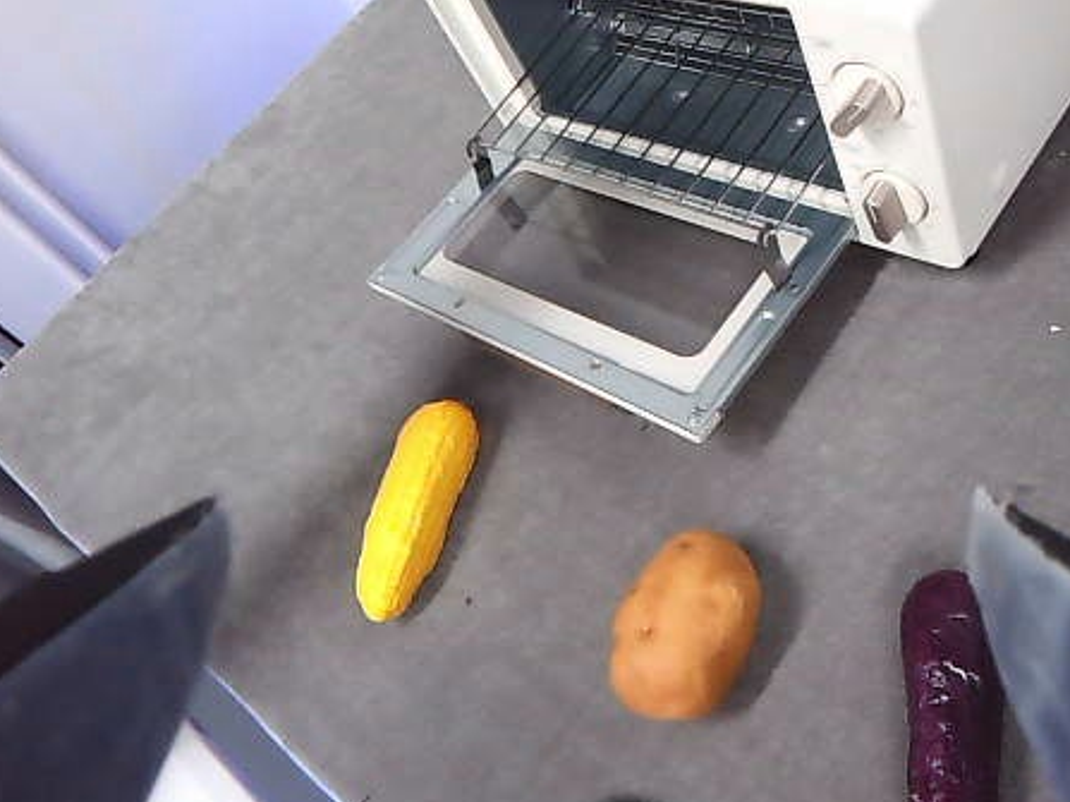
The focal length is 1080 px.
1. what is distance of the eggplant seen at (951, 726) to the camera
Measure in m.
About 0.443m from the camera.
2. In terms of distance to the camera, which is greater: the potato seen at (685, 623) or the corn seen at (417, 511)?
Looks like the corn.
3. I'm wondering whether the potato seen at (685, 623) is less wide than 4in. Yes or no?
Yes.
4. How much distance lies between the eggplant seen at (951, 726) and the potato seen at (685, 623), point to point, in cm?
Best guess: 12.0cm.
